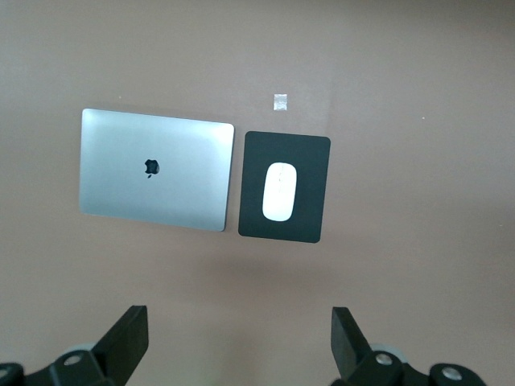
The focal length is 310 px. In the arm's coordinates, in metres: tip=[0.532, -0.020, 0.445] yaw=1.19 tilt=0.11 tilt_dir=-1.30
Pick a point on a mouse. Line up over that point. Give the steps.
Mouse: pixel (279, 192)
Where the gripper would land: (275, 192)
Error right in the image ≈ 0.008 m
Error up in the image ≈ 0.000 m
Image right, in the arm's axes = (cos(yaw), sin(yaw)) = (cos(1.19), sin(1.19)) = (0.372, 0.928)
Image up, in the arm's axes = (-sin(yaw), cos(yaw)) = (-0.928, 0.372)
Move = error right × image right + error up × image up = 0.008 × (0.372, 0.928) + 0.000 × (-0.928, 0.372) = (0.003, 0.007) m
Target = tip + move = (0.532, -0.020) + (0.003, 0.007) = (0.535, -0.013) m
Distance to move = √(0.003² + 0.007²) = 0.008 m
Already lined up (within 0.02 m)? 0.008 < 0.02, so yes
